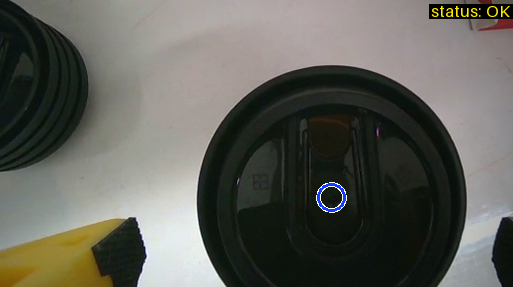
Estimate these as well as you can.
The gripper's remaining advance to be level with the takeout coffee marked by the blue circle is 0.02 m.
